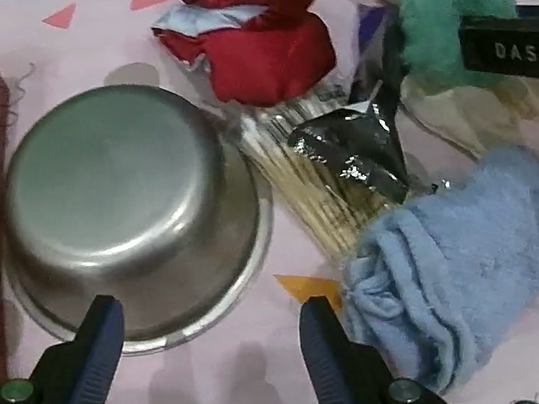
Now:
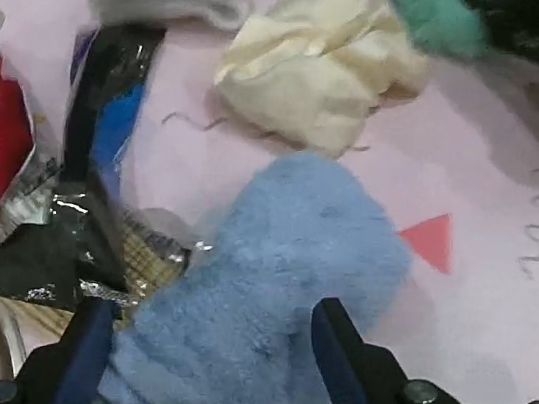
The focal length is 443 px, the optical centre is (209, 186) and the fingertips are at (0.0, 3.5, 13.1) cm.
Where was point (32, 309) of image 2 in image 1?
[292, 188]
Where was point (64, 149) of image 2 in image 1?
[352, 82]
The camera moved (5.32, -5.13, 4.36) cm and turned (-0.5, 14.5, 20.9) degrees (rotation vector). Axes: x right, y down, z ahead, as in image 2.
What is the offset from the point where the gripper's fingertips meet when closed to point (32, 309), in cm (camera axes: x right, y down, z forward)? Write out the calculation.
Same point in image 1: (292, 188)
Lens distortion: too large to triangulate
Depth ≈ 14.6 cm
Right of the camera ≈ -6.4 cm
Down from the camera ≈ 4.4 cm
Offset = (right, down, depth) - fingertips = (-6.4, 4.4, 14.6) - (0.0, 3.5, 13.1) = (-6.4, 0.9, 1.5) cm
Would the fingertips close on that exact spot? no
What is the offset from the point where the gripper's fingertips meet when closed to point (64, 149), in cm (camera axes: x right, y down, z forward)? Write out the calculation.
Same point in image 1: (352, 82)
Lens distortion: too large to triangulate
Depth ≈ 14.6 cm
Right of the camera ≈ -5.0 cm
Down from the camera ≈ -1.2 cm
Offset = (right, down, depth) - fingertips = (-5.0, -1.2, 14.6) - (0.0, 3.5, 13.1) = (-5.0, -4.7, 1.5) cm
Would the fingertips close on that exact spot? no
